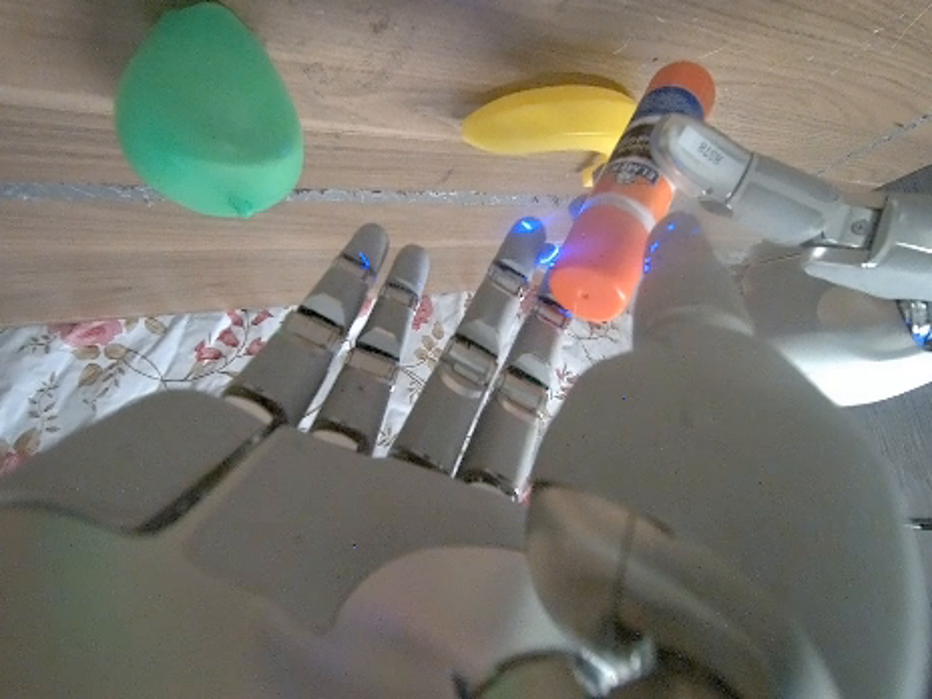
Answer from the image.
From the lens, the green ball is about 0.17 metres away.
From the image, the width of the green ball is estimated at 0.07 metres.
